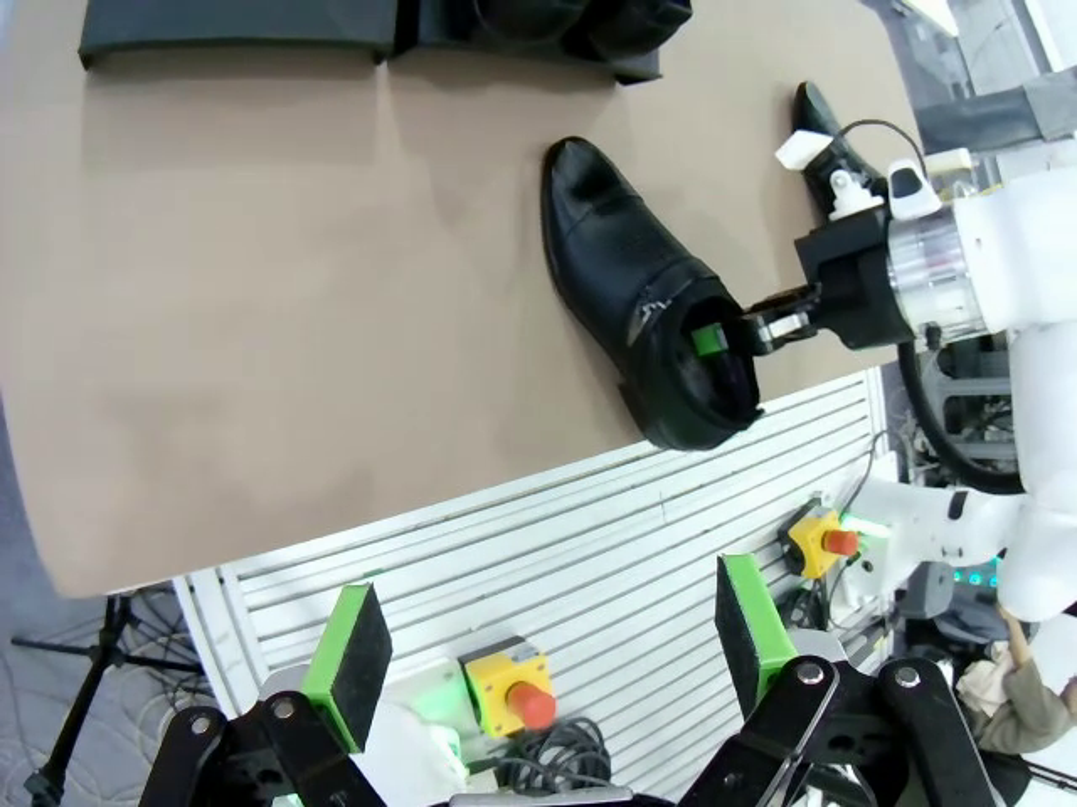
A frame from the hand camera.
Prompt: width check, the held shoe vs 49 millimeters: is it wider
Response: Yes

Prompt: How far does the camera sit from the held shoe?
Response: 438 millimeters

